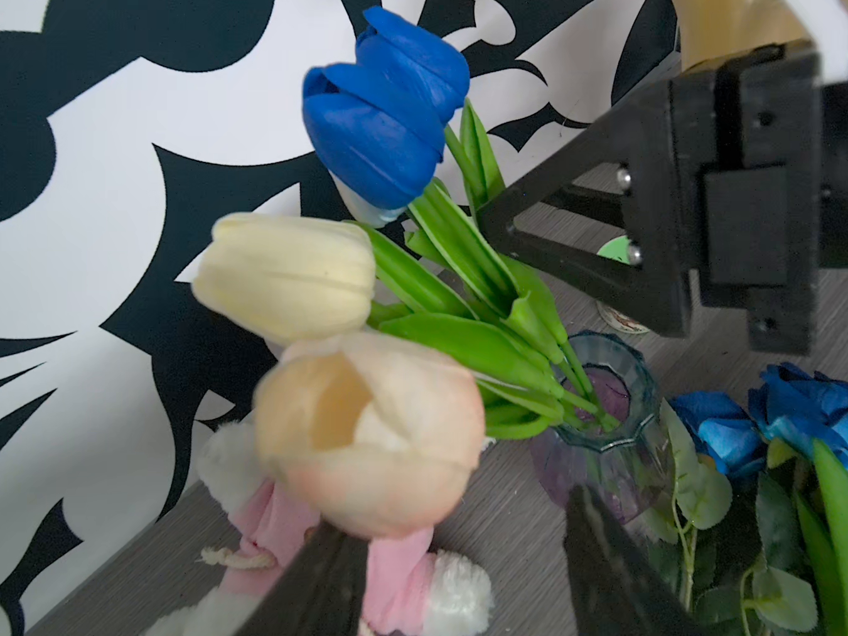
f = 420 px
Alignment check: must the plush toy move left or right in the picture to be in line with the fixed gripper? right
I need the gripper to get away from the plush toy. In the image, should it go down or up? up
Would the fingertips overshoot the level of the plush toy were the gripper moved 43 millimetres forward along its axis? No.
